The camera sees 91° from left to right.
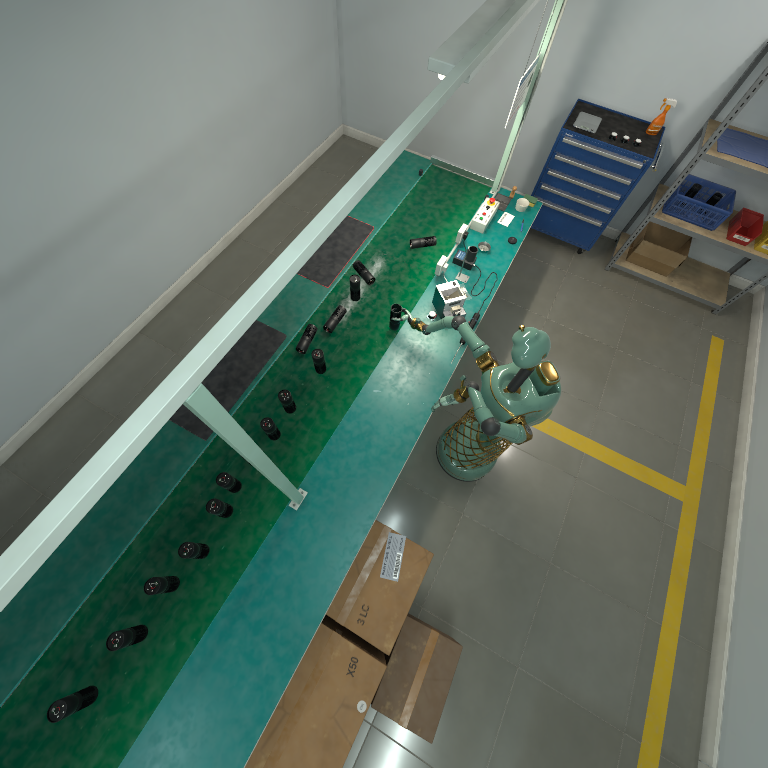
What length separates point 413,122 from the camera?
0.945 metres

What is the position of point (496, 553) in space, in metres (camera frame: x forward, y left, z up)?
(2.346, -0.708, -1.067)

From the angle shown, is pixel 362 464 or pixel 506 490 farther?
pixel 506 490

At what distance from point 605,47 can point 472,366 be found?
7.898 ft

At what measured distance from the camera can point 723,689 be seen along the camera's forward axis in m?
2.011

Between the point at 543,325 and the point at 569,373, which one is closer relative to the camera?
the point at 569,373

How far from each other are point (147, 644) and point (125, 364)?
205.0 cm

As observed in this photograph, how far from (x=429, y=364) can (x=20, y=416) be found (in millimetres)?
2657

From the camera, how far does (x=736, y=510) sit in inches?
97.16

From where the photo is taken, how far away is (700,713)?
2.040 m

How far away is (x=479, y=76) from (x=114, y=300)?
11.117 ft

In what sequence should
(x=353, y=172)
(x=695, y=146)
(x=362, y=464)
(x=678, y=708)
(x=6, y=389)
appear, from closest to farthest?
1. (x=362, y=464)
2. (x=678, y=708)
3. (x=6, y=389)
4. (x=695, y=146)
5. (x=353, y=172)

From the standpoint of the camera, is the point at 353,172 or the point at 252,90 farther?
the point at 353,172

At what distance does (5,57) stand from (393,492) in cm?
289.3

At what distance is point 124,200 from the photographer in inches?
93.70

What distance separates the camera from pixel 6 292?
2043mm

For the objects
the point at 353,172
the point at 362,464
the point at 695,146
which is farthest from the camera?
the point at 353,172

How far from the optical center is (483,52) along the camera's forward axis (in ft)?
3.728

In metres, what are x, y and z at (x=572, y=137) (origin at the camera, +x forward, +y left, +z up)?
(2.738, -1.385, 1.811)

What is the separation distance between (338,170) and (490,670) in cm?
436.2

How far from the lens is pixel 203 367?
627 mm

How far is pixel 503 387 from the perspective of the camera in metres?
1.639

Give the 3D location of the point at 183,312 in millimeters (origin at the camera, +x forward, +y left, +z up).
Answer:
(3026, 1628, 581)
